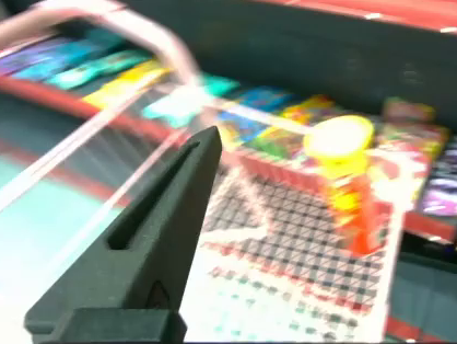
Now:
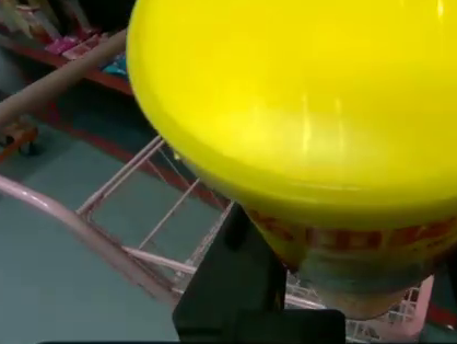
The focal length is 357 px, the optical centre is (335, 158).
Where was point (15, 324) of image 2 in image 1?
out of view
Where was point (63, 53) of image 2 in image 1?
out of view
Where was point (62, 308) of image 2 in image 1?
out of view
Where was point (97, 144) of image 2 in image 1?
[19, 156]
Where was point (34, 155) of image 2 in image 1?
out of view
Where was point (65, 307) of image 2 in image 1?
out of view
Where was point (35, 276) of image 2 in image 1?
out of view
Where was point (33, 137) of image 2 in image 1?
out of view
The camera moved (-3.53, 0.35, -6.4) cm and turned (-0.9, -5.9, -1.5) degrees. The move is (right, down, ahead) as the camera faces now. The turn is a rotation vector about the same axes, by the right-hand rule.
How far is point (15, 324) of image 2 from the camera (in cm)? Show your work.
Match in image 1: out of view, so can't triangulate
Depth by eye ≈ 117.4 cm
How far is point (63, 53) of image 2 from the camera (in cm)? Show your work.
Match in image 1: out of view, so can't triangulate
Depth by eye ≈ 135.2 cm
